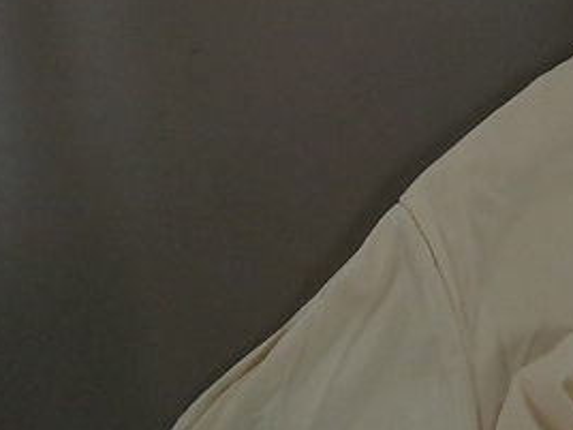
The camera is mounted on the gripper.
Input: I'd like the distance from the camera to the surface at <462, 84>. (Unit: inches) A rough figure will do. Number only.
Output: 17
Input: Are the camera and the surface at <50, 360> separated by more than 40 inches?
Output: no
Input: How far is the surface at <69, 146> from where the picture was taken? (Unit: inches) A rough figure will do. Number only.
Output: 18
Input: Give the 3D distance separating the surface at <462, 84> and the surface at <460, 268>. (Unit: inches) A rough figure will do. Number only.
Output: 3
Input: Please report the distance between the lens and the surface at <447, 232>. (Unit: inches) A rough figure will do. Number only.
Output: 16
Input: What depth does the camera see the surface at <193, 65> at? (Unit: inches) A rough figure will do. Number only.
Output: 18
Input: Depth to the surface at <298, 200>, please. (Unit: inches) A rough figure will do. Number only.
Output: 17
